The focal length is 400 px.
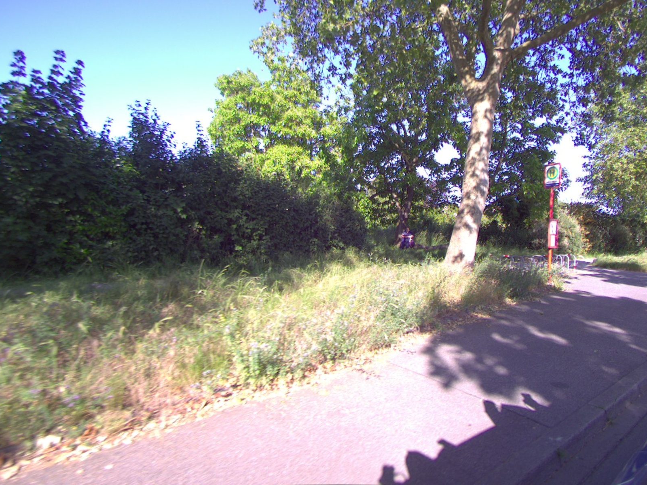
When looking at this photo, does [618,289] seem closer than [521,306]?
No

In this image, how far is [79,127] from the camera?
29.7 ft

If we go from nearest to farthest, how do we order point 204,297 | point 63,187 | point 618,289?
point 204,297
point 63,187
point 618,289

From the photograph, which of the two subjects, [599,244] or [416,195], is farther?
[599,244]

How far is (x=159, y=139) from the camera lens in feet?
31.6

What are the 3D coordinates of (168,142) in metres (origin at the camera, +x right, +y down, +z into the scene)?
(-3.90, -2.41, 10.25)

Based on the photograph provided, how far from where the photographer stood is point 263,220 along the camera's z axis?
35.6 ft

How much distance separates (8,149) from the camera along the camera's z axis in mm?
7715

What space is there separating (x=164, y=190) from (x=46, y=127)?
8.90 feet

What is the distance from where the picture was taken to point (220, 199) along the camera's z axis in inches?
431

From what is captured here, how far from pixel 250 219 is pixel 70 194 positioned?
5.07 meters

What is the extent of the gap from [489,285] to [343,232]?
20.2 ft

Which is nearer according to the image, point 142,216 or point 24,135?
point 24,135

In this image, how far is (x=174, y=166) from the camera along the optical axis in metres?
9.94

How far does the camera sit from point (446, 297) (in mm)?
6843

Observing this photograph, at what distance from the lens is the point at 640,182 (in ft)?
72.1

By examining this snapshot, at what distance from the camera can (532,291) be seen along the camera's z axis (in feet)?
26.6

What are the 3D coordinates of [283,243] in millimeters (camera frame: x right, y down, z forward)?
(-1130, 13, 11498)

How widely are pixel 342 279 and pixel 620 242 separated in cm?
3391

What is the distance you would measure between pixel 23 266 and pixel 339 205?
29.0ft

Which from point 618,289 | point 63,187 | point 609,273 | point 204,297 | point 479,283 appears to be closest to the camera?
point 204,297

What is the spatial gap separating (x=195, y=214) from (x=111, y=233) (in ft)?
6.00

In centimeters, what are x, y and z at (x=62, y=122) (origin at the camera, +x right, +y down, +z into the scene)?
(-527, -234, 832)
